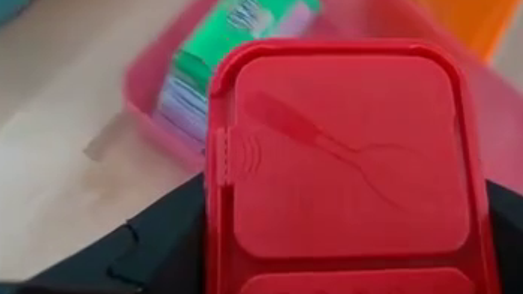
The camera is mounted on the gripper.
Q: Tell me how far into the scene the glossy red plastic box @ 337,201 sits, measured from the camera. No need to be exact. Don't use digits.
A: Eight centimetres.
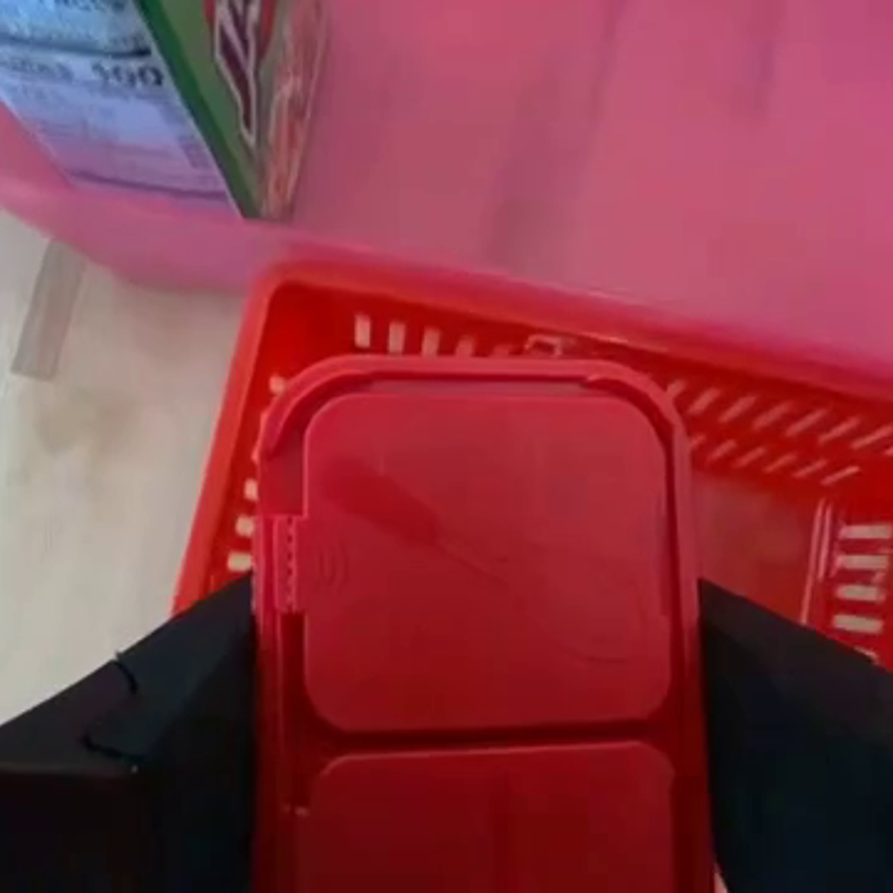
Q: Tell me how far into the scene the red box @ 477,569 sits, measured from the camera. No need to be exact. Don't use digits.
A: Eight centimetres.
